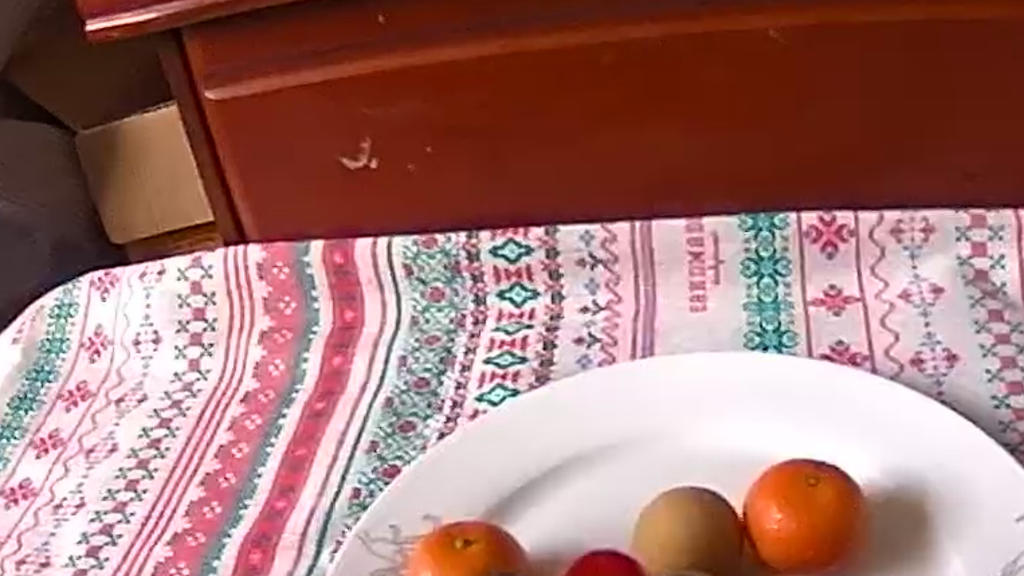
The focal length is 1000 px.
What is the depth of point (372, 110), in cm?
35.8
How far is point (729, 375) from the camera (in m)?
0.323
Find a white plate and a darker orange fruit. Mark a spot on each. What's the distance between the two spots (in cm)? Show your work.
White plate: at (966, 541), depth: about 25.9 cm
Darker orange fruit: at (803, 512), depth: about 25.4 cm
Gap in the image plane: about 5.0 cm
Depth gap = 25.9 - 25.4 = 0.5 cm
Total distance = sqrt(gap in the image plane^2 + depth gap^2) = sqrt(5.0^2 + 0.5^2) = 5.0 cm
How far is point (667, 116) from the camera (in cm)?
35.0
